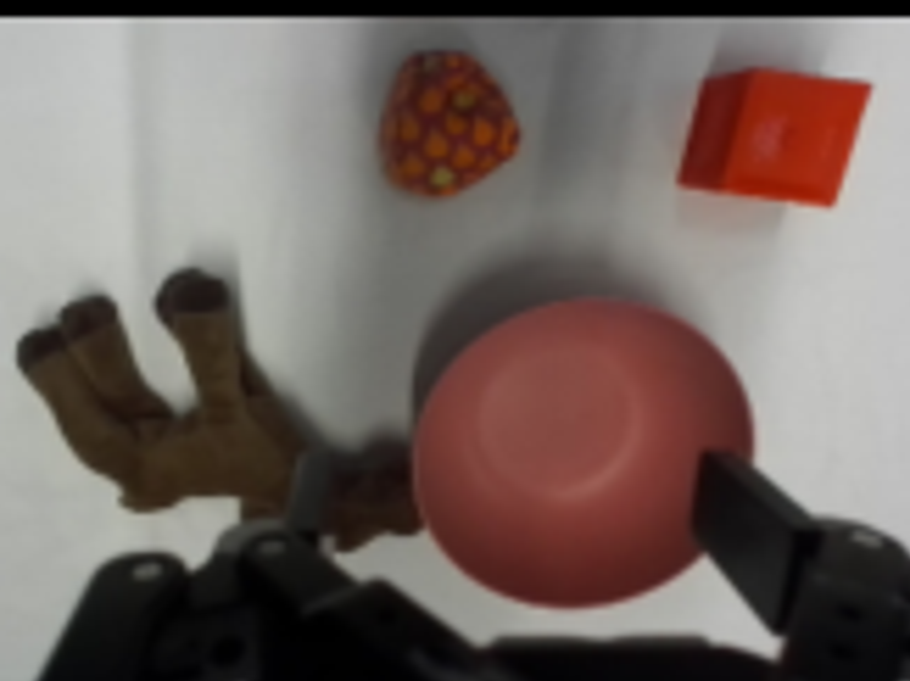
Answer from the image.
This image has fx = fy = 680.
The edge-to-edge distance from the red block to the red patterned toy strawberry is 9.5cm.
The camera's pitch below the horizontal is 76°.
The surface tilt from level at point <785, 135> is 2°.
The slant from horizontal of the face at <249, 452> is 15°.
